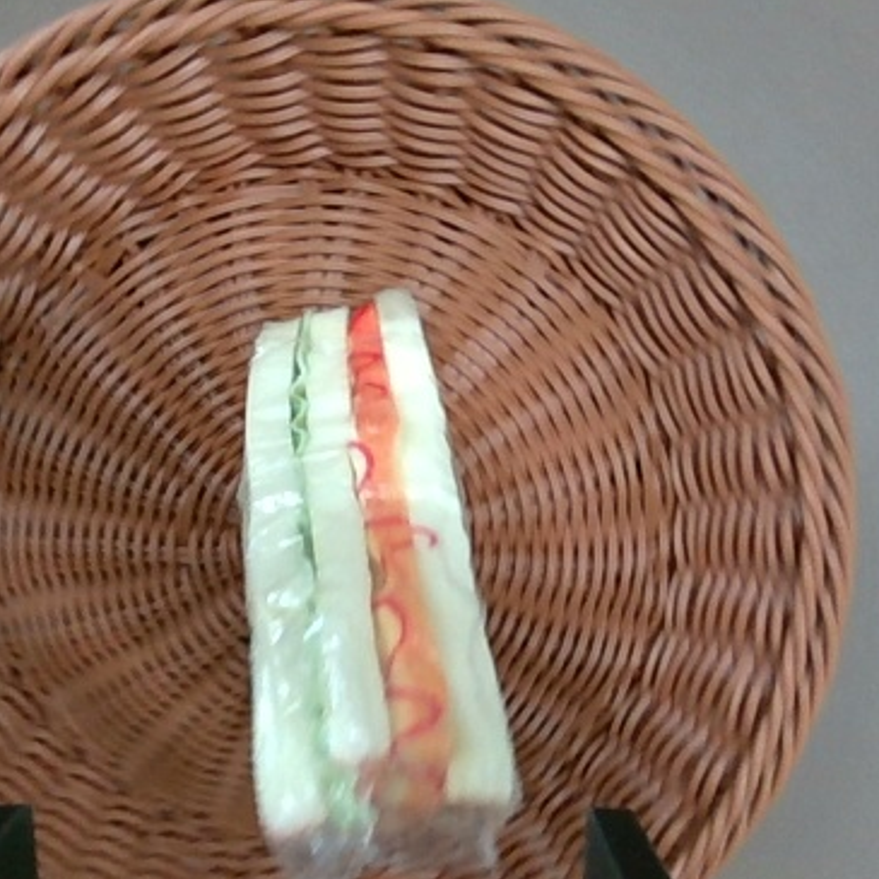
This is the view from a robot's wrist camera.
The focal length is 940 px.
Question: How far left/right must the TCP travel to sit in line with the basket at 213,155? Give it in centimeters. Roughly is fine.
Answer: left: 4 centimeters

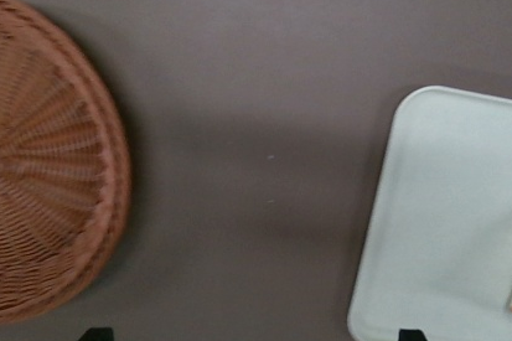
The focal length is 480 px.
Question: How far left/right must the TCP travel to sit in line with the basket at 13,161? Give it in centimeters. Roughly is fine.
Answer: left: 24 centimeters

